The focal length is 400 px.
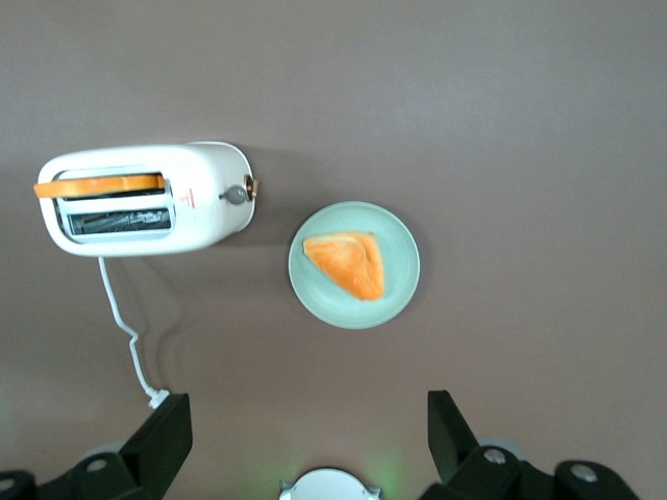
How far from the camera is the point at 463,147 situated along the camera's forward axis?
0.578 metres

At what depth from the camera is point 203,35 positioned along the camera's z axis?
56.8 cm

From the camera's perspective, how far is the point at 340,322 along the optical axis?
640mm

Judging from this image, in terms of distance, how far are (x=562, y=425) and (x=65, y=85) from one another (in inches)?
37.95

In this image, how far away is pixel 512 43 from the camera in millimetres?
541

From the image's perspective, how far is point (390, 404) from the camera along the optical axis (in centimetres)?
68.7

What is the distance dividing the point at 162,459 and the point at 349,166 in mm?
520

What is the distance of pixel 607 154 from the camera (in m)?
0.566

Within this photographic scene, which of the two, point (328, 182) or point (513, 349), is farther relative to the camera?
point (513, 349)

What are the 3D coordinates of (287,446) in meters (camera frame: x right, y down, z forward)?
(-0.092, 0.355, 0.724)

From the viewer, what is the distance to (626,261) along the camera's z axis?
1.968 ft

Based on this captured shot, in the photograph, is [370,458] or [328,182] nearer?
[328,182]

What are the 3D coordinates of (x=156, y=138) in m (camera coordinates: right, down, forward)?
(-0.276, -0.172, 0.608)

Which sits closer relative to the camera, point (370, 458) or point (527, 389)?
point (527, 389)

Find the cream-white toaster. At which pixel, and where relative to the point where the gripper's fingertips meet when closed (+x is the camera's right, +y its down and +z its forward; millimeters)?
(147, 201), offset (-212, -111, 309)

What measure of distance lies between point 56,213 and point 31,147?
26.2 centimetres

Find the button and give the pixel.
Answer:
[251,190]

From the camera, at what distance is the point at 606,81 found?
1.785 feet

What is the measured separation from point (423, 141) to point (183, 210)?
0.343 m
